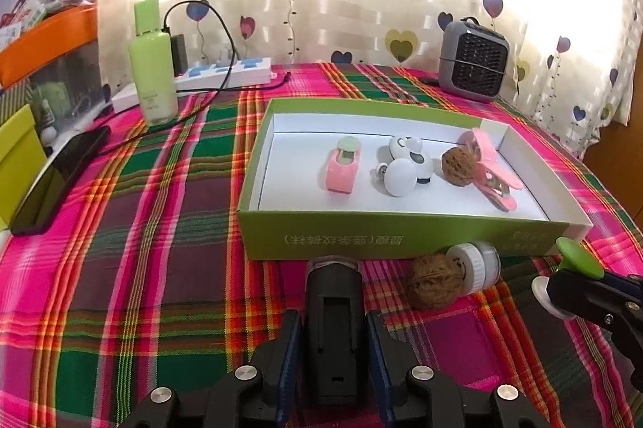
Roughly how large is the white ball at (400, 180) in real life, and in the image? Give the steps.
Physical span ≈ 2.6 cm
Opposite edges: (400, 158), (400, 196)
Apparent span = 196 - 158 = 38 px
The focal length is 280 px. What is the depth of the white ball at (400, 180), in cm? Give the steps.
Depth = focal length × physical span / apparent span = 280 × 2.6 / 38 = 19.2 cm
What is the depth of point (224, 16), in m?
0.364
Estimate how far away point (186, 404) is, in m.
0.065
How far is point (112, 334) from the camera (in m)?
0.113
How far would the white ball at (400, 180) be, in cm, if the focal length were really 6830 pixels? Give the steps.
Depth = focal length × physical span / apparent span = 6830 × 2.6 / 38 = 467.3 cm
